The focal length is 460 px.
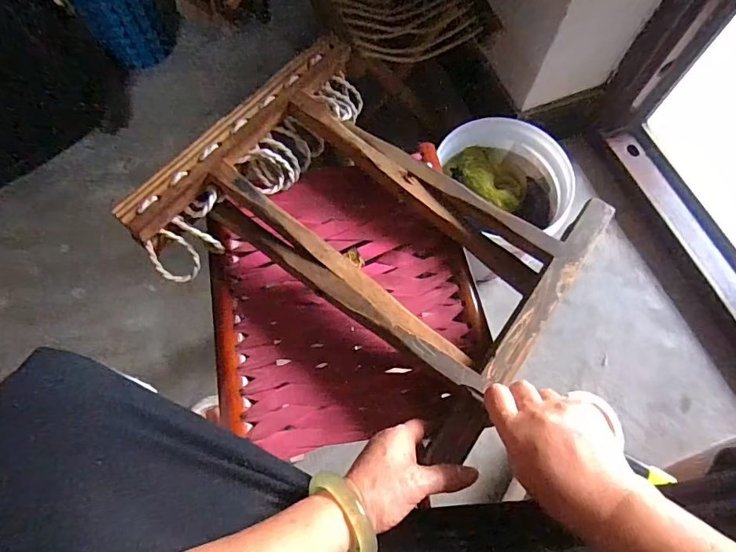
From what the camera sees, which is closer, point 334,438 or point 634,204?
point 334,438

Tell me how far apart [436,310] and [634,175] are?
1.957ft

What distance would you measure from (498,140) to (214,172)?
46.9cm

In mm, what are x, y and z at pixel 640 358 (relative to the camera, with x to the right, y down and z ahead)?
(443, 134, 739)

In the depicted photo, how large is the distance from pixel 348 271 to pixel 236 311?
130 mm

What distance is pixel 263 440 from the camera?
440 mm

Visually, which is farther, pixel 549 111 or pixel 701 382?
pixel 549 111

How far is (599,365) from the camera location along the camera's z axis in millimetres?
734

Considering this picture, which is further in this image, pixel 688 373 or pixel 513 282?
pixel 688 373

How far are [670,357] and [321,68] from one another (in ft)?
2.26

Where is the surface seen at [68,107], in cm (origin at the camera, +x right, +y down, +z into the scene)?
(-56.5, -31.9, 89.6)

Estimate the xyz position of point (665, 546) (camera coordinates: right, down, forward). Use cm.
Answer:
(17.6, 16.0, 26.8)

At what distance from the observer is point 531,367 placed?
72.4cm

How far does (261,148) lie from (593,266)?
0.60 meters

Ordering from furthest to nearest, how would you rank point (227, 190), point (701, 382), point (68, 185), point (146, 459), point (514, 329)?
point (68, 185), point (701, 382), point (227, 190), point (514, 329), point (146, 459)

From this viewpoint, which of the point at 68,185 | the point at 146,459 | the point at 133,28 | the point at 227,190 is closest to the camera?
the point at 146,459

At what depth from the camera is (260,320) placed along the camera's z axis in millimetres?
485

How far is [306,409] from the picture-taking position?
453 millimetres

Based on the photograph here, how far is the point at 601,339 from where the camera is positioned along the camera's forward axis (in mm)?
756

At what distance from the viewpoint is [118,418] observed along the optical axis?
1.111ft

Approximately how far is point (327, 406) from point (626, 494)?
0.26 meters

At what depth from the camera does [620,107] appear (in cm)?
84.6

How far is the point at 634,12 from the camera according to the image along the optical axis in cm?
74.5
